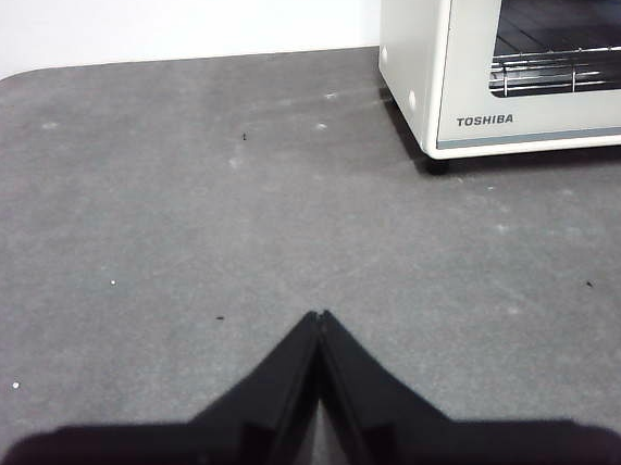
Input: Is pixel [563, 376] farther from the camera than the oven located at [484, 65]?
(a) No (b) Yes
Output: a
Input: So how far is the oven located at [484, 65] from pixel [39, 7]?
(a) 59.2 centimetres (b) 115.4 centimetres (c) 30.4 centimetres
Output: a
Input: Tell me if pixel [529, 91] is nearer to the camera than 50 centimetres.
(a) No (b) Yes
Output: b
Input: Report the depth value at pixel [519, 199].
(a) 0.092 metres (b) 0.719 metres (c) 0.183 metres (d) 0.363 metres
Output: d
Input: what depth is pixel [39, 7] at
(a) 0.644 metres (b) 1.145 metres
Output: a
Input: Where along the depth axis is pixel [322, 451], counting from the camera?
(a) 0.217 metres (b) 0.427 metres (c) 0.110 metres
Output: a
